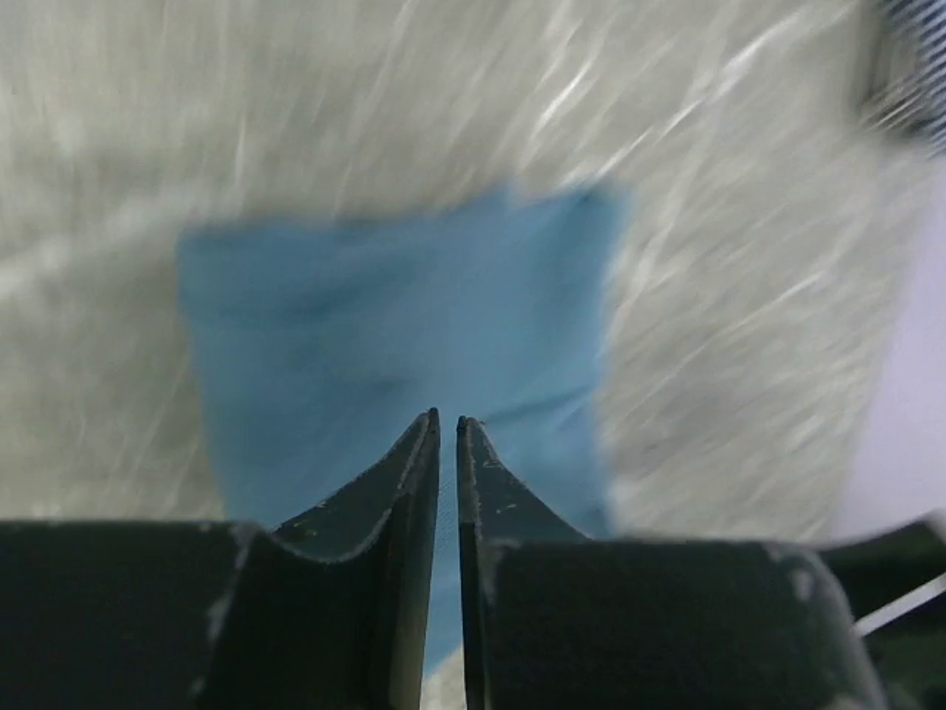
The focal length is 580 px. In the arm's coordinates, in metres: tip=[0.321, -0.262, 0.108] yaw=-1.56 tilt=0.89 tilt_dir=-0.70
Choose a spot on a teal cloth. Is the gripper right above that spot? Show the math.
Teal cloth: at (336, 329)
Going straight down, the gripper lands at: (317, 363)
Gap right in the image: about 0.008 m
Gap up in the image: about 0.012 m
Image right, in the arm's axes = (cos(yaw), sin(yaw)) = (cos(-1.56), sin(-1.56)) = (0.011, -1.000)
Image up, in the arm's axes = (-sin(yaw), cos(yaw)) = (1.000, 0.011)
Move = gap right * image right + gap up * image up = 0.008 * (0.011, -1.000) + 0.012 * (1.000, 0.011) = (0.012, -0.008) m
Goal = tip + move = (0.321, -0.262) + (0.012, -0.008) = (0.333, -0.270) m
Distance to move = sqrt(0.012^2 + (-0.008)^2) = 0.014 m
Lined up (within 0.02 m)? 0.014 < 0.02, so yes
